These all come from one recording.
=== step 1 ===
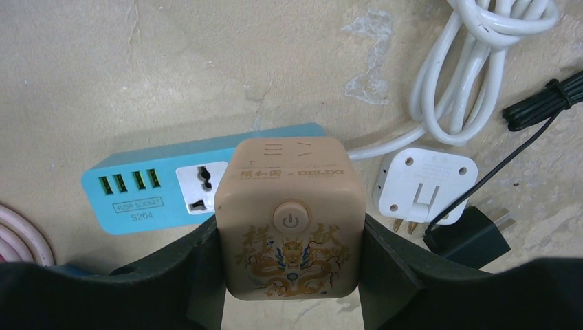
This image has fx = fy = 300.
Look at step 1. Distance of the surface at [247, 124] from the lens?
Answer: 207 millimetres.
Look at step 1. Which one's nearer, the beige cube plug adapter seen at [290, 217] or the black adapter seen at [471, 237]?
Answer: The beige cube plug adapter.
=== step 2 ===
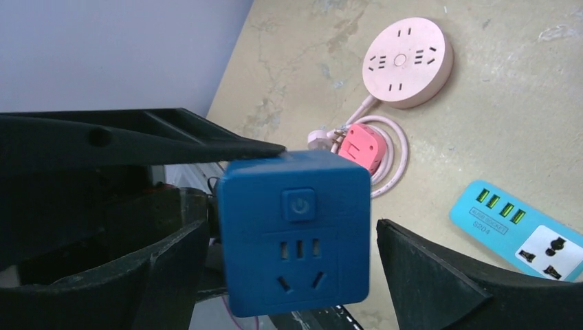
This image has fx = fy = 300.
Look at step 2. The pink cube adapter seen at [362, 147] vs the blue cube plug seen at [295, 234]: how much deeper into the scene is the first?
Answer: 254 millimetres.
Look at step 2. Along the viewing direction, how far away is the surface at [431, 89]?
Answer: 328 millimetres.
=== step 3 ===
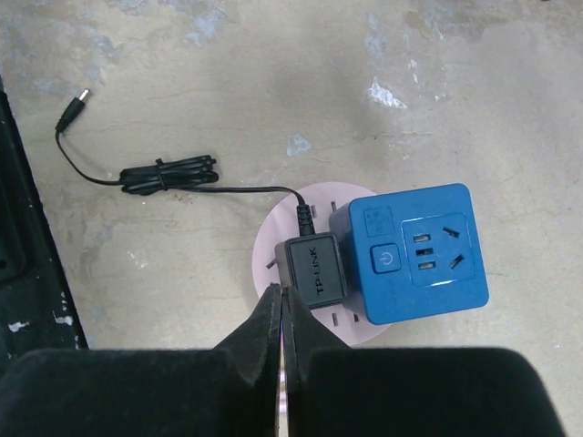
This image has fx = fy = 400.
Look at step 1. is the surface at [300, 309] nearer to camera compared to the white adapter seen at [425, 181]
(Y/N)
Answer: N.
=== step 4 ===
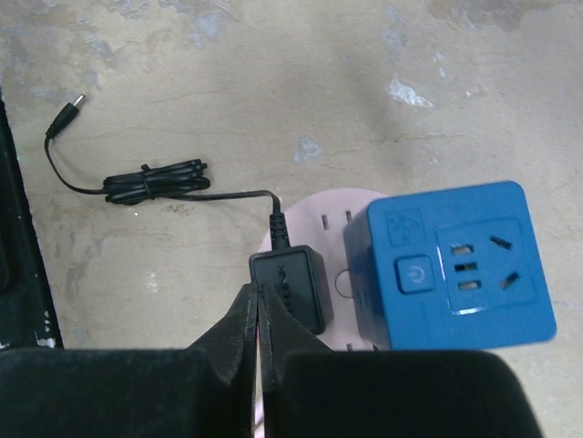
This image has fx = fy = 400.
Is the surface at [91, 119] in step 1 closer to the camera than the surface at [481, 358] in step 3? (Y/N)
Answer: N.
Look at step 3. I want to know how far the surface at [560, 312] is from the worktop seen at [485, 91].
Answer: 162 millimetres.
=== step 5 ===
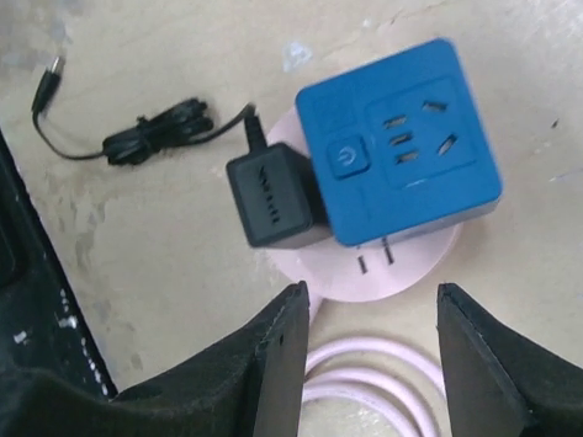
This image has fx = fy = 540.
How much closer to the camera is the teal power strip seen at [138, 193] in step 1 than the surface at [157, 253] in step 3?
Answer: 78 millimetres.
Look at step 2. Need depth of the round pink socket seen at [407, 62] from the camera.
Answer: 340 millimetres.
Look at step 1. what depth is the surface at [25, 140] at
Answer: 205 millimetres.
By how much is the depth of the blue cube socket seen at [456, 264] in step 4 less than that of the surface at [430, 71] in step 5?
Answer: 28 millimetres.
